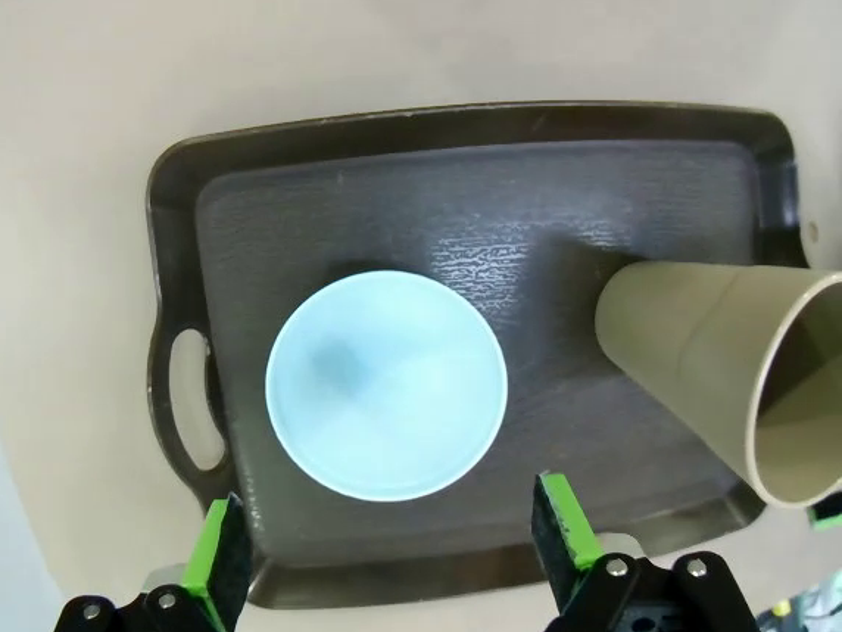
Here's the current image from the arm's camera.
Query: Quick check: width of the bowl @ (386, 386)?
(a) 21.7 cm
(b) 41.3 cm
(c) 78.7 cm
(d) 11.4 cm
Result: (d)
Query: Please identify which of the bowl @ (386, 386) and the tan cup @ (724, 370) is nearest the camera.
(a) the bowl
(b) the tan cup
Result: (b)
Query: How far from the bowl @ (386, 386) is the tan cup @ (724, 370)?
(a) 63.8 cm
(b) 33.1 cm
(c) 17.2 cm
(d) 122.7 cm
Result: (c)
